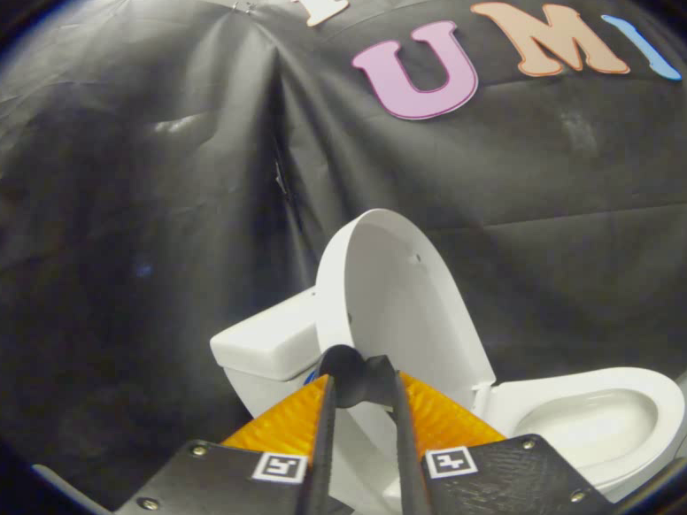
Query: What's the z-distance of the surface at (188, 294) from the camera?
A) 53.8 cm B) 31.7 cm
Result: B)
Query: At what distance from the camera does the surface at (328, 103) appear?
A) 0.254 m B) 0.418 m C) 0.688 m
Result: B)
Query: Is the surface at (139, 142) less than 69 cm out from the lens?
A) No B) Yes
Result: B)
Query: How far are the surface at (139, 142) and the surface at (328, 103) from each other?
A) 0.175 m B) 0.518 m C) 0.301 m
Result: C)
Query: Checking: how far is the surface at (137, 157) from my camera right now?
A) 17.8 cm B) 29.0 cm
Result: B)
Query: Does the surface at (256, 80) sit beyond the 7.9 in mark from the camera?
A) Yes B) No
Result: A)
